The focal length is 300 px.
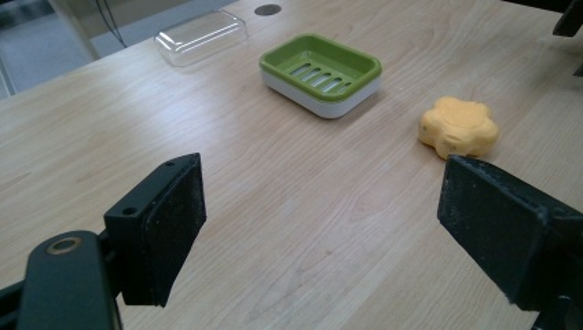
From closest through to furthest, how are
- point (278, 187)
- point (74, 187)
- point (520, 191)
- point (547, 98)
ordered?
point (520, 191) → point (278, 187) → point (74, 187) → point (547, 98)

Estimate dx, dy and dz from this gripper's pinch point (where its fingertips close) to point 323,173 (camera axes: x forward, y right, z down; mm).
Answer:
(167, 21, 2)

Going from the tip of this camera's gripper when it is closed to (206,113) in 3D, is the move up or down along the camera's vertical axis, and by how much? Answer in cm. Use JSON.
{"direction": "up", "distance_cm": 6.7}

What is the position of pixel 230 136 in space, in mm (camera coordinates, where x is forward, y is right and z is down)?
(325, -65, -30)

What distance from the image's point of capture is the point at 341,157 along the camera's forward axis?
0.291 m

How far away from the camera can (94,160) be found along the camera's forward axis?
320 mm

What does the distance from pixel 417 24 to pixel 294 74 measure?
0.764ft

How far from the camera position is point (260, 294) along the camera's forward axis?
0.213 meters

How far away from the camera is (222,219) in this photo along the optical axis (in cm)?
25.7

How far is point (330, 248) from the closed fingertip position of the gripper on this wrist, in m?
0.135

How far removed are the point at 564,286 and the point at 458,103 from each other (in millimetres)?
248

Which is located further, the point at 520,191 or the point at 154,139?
the point at 154,139

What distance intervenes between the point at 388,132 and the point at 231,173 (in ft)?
0.542

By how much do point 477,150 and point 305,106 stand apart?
0.169m

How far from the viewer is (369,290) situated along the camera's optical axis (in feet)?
0.684

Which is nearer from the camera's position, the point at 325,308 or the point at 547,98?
the point at 325,308

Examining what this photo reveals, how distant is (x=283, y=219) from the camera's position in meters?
0.252

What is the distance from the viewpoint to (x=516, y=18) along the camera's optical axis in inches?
17.38

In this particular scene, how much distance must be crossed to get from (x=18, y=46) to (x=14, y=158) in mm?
2301

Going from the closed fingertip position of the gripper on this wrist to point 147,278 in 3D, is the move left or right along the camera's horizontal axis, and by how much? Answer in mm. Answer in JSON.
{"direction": "left", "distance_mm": 44}

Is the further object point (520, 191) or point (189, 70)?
point (189, 70)

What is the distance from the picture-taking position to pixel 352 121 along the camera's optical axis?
1.060 feet

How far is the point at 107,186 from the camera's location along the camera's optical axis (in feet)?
0.963

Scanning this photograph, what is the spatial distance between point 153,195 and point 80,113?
0.391m

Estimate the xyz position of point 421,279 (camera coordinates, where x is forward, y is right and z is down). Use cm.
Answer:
(21.0, 9.3, 8.2)

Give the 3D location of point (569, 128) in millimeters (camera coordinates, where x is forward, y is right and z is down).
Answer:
(290, 275, -35)

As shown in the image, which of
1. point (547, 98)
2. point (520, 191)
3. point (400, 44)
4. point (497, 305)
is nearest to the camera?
point (520, 191)
